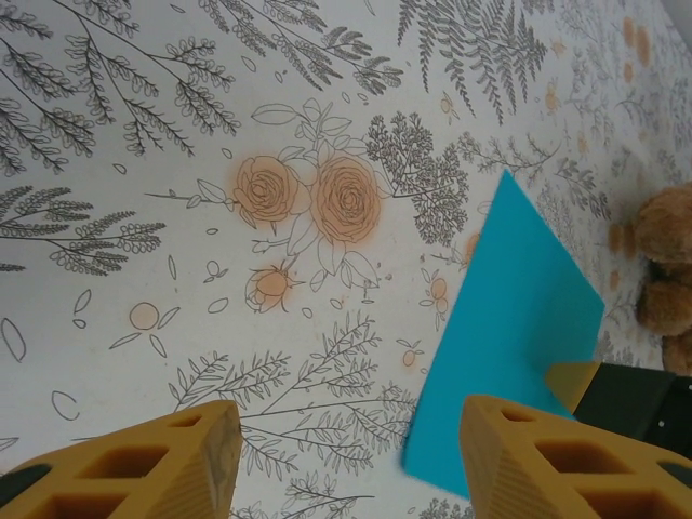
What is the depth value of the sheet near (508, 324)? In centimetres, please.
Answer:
28.1 centimetres
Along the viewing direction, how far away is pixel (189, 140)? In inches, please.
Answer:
5.9 inches
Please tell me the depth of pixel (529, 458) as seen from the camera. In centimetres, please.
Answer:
6.4 centimetres
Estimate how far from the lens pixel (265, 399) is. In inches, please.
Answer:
6.7 inches
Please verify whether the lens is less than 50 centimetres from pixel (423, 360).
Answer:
yep
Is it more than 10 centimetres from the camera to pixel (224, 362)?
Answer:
yep
